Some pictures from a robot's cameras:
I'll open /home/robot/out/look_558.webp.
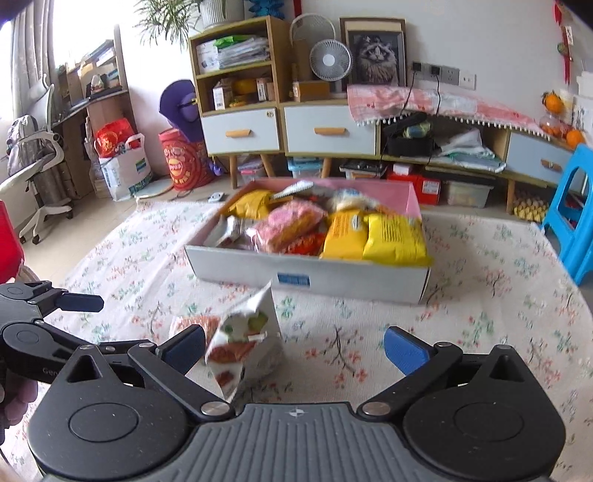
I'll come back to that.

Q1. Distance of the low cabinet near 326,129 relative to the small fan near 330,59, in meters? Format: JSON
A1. {"answer_m": 0.322}

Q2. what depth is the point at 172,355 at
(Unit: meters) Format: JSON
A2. {"answer_m": 0.097}

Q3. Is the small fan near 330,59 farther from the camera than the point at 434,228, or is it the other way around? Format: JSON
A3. {"answer": "small fan near 330,59"}

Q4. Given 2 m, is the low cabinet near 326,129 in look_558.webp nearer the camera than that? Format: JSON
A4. {"answer": true}

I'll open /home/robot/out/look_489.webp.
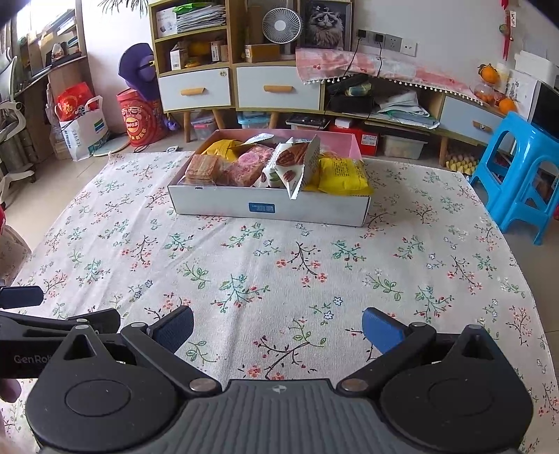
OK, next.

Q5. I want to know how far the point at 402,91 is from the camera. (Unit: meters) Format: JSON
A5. {"answer_m": 0.925}

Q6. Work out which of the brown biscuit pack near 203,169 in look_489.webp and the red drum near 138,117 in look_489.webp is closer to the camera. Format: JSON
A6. {"answer": "brown biscuit pack"}

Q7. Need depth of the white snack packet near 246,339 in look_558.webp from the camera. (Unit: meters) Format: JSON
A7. {"answer_m": 0.178}

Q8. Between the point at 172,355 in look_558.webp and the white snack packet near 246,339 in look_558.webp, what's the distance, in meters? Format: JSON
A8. {"answer_m": 0.084}

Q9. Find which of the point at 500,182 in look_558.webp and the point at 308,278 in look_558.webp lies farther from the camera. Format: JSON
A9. {"answer": "point at 500,182 in look_558.webp"}

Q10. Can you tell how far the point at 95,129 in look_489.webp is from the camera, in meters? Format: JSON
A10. {"answer_m": 1.227}

